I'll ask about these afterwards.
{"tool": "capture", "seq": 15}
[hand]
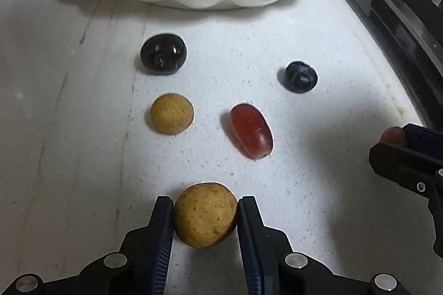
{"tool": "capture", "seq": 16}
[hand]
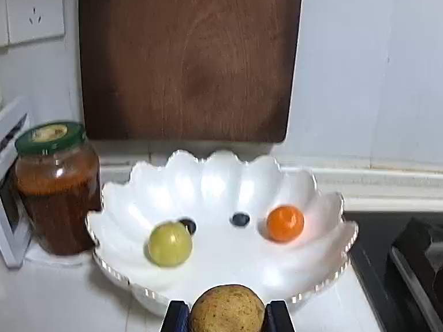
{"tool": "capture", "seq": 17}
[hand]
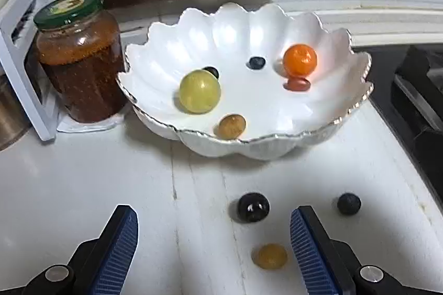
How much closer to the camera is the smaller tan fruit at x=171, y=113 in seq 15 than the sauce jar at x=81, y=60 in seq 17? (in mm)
163 millimetres
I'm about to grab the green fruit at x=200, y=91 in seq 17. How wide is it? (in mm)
Approx. 48 millimetres
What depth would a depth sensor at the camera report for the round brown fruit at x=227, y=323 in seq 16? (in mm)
Approx. 107 millimetres
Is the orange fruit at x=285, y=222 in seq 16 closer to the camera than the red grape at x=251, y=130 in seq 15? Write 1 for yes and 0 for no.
0
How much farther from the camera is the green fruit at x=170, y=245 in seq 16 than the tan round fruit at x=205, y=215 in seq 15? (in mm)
258 millimetres
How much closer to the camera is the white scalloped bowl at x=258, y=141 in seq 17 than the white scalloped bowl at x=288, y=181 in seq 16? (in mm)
213 millimetres
